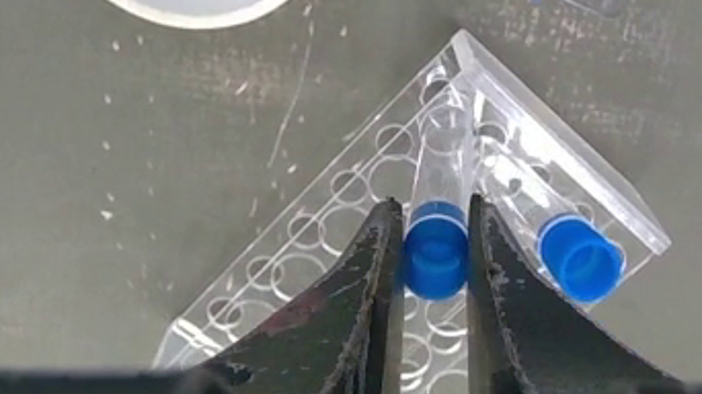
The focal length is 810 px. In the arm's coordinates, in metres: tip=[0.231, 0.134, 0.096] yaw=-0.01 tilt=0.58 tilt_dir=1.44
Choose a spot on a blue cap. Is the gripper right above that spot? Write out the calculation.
Blue cap: pixel (440, 239)
Where the gripper would land: (439, 222)
Gap right in the image ≈ 0.000 m
Gap up in the image ≈ 0.001 m
Image right, in the arm's axes = (cos(yaw), sin(yaw)) = (cos(-0.01), sin(-0.01)) = (1.000, -0.010)
Image up, in the arm's axes = (-sin(yaw), cos(yaw)) = (0.010, 1.000)
Move = gap right * image right + gap up * image up = 0.000 * (1.000, -0.010) + 0.001 * (0.010, 1.000) = (0.000, 0.001) m
New position = tip + move = (0.231, 0.134) + (0.000, 0.001) = (0.231, 0.135) m
Length of the move = sqrt(0.000^2 + 0.001^2) = 0.001 m
Lined up (within 0.02 m)? 0.001 < 0.02, so yes
